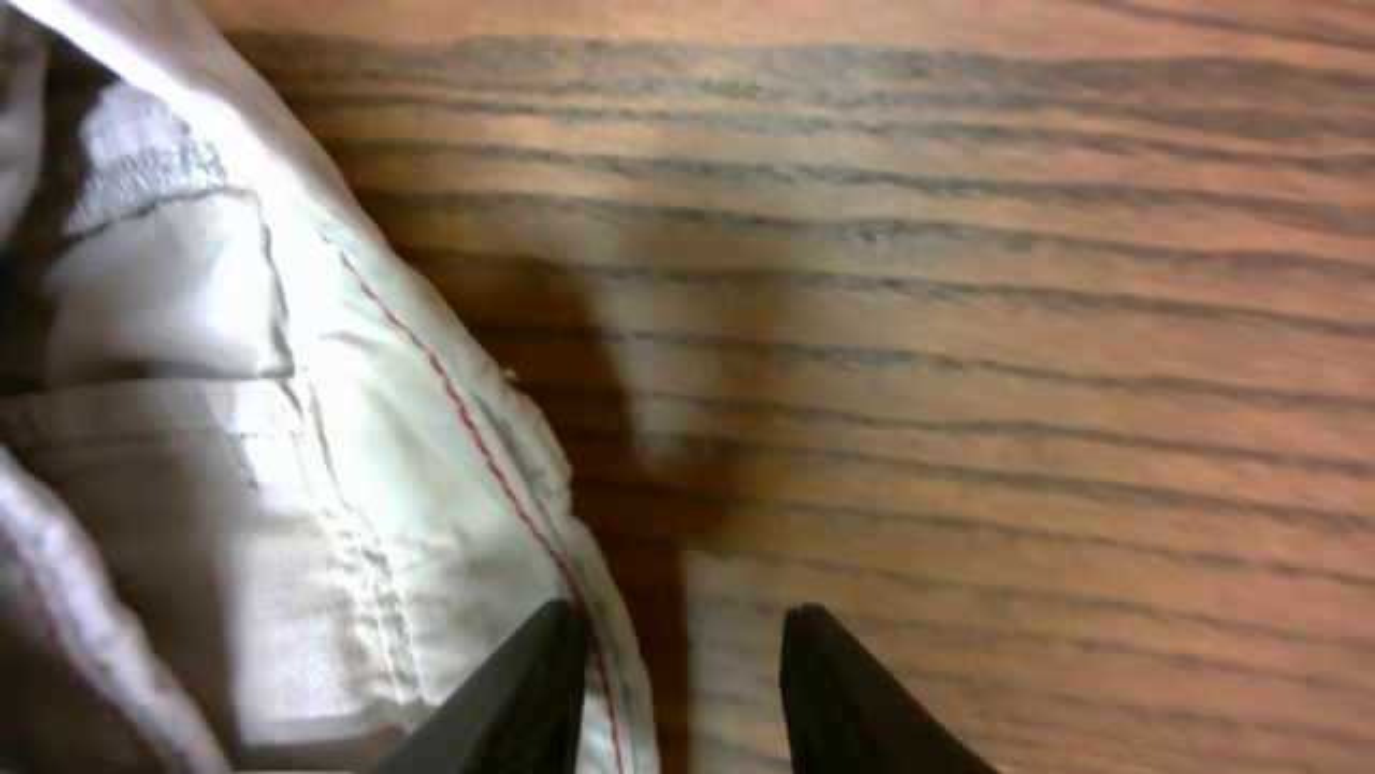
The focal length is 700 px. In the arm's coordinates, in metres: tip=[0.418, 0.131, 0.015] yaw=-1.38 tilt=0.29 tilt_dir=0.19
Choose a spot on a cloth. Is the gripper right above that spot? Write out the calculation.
Cloth: at (293, 534)
Spot straight below the gripper: (680, 577)
Offset right in the picture ~ -0.062 m
Offset up in the picture ~ 0.008 m
Picture right, in the arm's axes = (cos(yaw), sin(yaw)) = (cos(-1.38), sin(-1.38)) = (0.190, -0.982)
Picture up, in the arm's axes = (-sin(yaw), cos(yaw)) = (0.982, 0.190)
Move = offset right * picture right + offset up * picture up = -0.062 * (0.190, -0.982) + 0.008 * (0.982, 0.190) = (-0.004, 0.062) m
Goal = tip + move = (0.418, 0.131) + (-0.004, 0.062) = (0.414, 0.193) m
Length of the move = sqrt((-0.004)**2 + 0.062**2) = 0.062 m
Lined up (within 0.02 m)? 0.062 >= 0.02, so no
